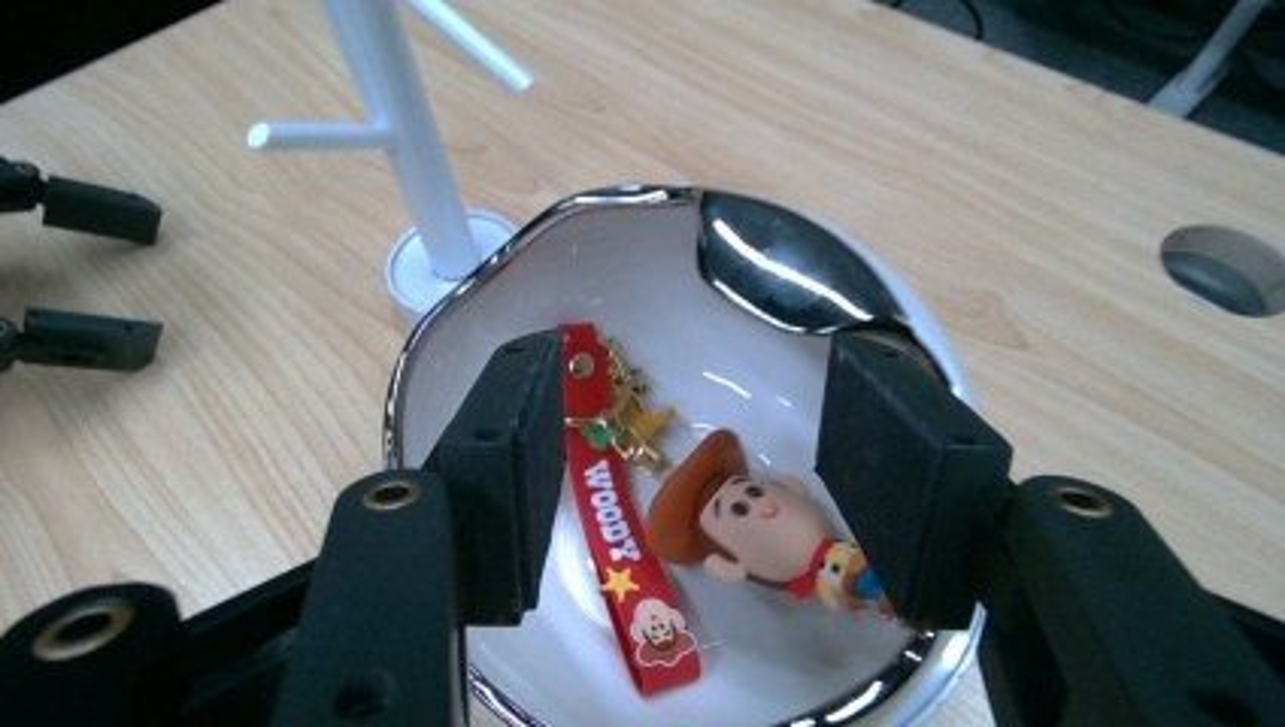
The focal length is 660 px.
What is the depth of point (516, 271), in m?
0.17
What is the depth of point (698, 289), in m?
0.18
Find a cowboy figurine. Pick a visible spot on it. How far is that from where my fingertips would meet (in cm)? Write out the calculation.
Where the fingertips would meet: at (693, 401), depth ≈ 11.2 cm
Cowboy figurine: at (734, 522), depth ≈ 16.5 cm
Ahead = object depth − fingertip depth = 16.5 − 11.2 = 5.3 cm
Right of the fingertips ≈ 1.5 cm
Down from the fingertips ≈ 3.3 cm
Distance = √(ahead² + right² + down²) = √(5.3² + 1.5² + 3.3²) = 6.4 cm
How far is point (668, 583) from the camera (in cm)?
17.9
